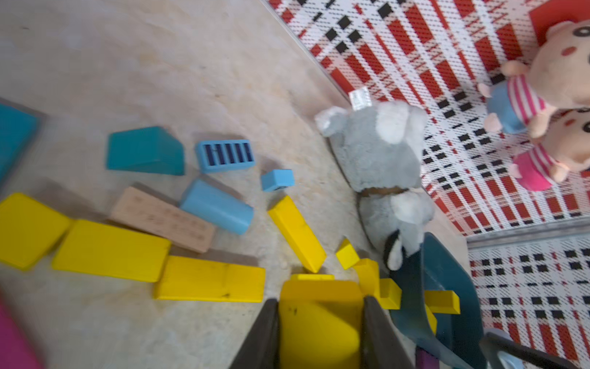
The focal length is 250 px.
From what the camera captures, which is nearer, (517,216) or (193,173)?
(193,173)

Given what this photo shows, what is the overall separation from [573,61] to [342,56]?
1.166 ft

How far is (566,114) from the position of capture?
0.405m

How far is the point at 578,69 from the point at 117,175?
21.37 inches

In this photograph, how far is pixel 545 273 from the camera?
0.630 m

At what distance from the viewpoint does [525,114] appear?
0.354 m

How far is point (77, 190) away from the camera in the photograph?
0.196m

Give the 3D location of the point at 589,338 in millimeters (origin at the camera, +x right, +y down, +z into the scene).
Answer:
(684, 336, 520)

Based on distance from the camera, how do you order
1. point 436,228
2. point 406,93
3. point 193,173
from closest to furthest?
point 193,173, point 406,93, point 436,228

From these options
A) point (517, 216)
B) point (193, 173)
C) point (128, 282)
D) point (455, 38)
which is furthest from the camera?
point (517, 216)

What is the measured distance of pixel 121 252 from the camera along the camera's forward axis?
189 millimetres

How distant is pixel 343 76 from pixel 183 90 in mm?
365

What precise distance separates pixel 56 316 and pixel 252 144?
0.207 metres

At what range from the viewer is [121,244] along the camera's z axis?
191 millimetres

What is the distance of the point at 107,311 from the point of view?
0.190 metres

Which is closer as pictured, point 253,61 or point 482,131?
point 253,61

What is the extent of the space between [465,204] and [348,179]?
537 millimetres

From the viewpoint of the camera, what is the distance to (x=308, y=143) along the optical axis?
0.379 m

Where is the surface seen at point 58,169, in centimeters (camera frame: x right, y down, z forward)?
(-16.7, -1.1, 19.3)

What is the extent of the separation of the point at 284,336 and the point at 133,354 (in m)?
0.165

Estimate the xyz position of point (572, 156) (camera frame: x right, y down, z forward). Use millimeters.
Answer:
(485, -46, 380)

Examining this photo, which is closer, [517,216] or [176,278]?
[176,278]

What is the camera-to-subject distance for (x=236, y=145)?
276 mm
